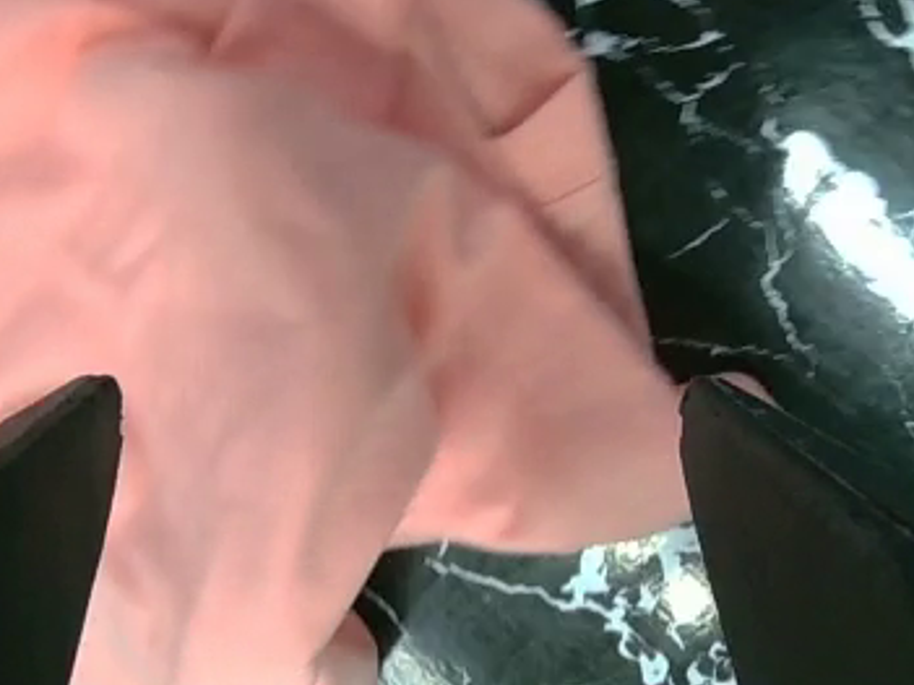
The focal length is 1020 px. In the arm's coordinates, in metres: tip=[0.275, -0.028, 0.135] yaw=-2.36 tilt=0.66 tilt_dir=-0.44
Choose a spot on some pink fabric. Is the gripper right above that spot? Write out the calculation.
Pink fabric: at (95, 66)
Where the gripper would land: (512, 249)
Gap right in the picture ~ -0.100 m
Gap up in the picture ~ 0.043 m
Picture right, in the arm's axes = (cos(yaw), sin(yaw)) = (cos(-2.36), sin(-2.36)) = (-0.710, -0.704)
Picture up, in the arm's axes = (-sin(yaw), cos(yaw)) = (0.704, -0.710)
Move = gap right * picture right + gap up * picture up = -0.100 * (-0.710, -0.704) + 0.043 * (0.704, -0.710) = (0.101, 0.040) m
New position = tip + move = (0.275, -0.028) + (0.101, 0.040) = (0.376, 0.012) m
Distance to move = sqrt(0.101**2 + 0.040**2) = 0.109 m
Lined up (within 0.02 m)? 0.109 >= 0.02, so no
